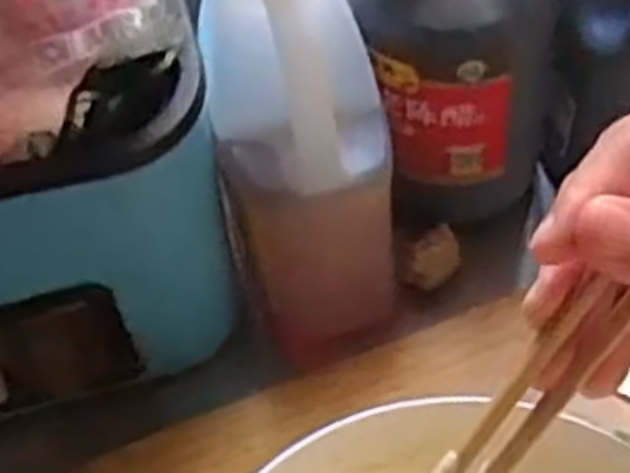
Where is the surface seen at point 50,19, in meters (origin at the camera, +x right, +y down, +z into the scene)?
(-0.106, -0.088, 0.462)

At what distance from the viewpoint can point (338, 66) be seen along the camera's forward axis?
0.516 meters

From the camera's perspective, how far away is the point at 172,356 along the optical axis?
1.973ft

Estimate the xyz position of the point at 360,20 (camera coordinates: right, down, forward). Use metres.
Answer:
(0.025, -0.111, 0.551)

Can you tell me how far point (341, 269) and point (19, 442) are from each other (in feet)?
0.648

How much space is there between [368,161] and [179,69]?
0.100 metres

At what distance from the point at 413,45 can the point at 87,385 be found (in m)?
0.253

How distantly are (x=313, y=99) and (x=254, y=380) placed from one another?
0.660 feet

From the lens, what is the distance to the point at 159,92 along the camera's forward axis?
0.492 metres

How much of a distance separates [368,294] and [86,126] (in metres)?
0.189

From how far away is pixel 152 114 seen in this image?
489 millimetres

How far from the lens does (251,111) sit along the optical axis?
52.1 cm

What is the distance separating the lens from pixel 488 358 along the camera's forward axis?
22.34 inches

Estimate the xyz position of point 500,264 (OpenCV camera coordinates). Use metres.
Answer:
(0.124, 0.018, 0.682)

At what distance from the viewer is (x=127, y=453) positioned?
1.835 feet

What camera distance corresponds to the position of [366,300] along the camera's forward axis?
1.935 feet

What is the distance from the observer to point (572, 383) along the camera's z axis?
26.4 cm

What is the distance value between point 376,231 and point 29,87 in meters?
0.179
